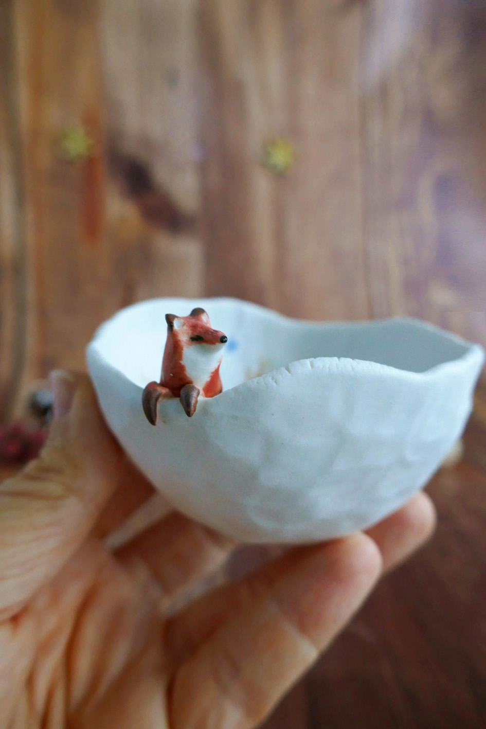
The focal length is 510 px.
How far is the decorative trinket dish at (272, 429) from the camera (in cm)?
12.4
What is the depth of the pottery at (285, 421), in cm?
12.4
